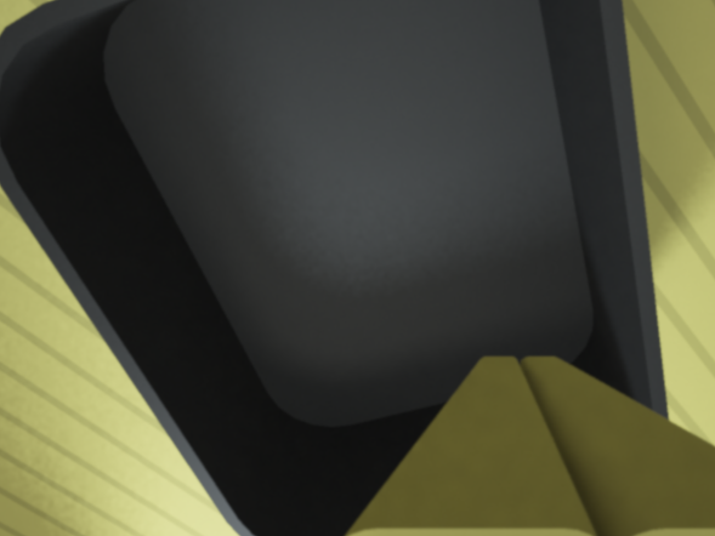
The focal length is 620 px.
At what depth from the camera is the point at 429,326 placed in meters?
0.313

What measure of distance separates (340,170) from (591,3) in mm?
130

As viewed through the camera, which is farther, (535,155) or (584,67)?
(535,155)

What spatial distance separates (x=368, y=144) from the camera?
266mm

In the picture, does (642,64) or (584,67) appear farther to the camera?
(642,64)

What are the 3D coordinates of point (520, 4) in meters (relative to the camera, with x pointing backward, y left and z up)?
(-0.236, -0.062, 0.101)

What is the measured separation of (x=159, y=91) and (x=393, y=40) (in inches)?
3.84

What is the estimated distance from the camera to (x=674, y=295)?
30.3cm

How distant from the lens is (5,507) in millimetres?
394

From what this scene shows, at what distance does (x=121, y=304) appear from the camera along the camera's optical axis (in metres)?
0.228

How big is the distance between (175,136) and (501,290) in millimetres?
165

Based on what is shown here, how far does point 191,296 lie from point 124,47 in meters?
0.106

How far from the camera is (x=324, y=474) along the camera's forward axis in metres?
0.319

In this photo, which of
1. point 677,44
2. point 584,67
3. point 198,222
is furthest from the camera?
point 198,222

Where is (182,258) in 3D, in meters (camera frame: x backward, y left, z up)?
(-0.284, 0.078, 0.004)

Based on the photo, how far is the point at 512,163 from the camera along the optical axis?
268 millimetres

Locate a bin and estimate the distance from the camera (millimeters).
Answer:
(329, 210), 282 millimeters

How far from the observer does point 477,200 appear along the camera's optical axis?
0.277m
